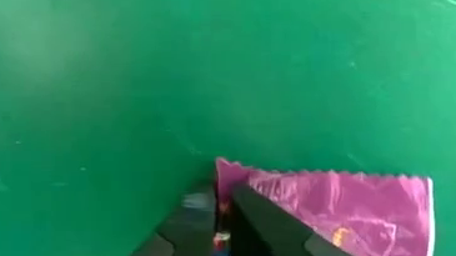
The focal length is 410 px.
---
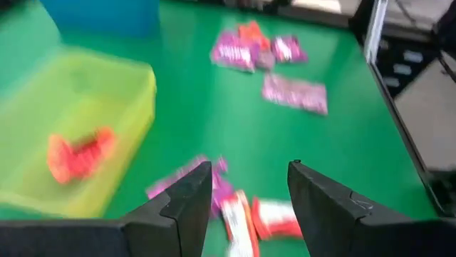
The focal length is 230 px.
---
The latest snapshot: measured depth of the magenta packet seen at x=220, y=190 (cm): 26
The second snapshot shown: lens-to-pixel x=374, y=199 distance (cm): 29
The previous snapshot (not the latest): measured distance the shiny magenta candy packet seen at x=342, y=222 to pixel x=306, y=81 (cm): 3
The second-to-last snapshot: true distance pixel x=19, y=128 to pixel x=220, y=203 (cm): 5
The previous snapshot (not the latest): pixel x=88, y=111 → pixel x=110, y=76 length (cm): 1
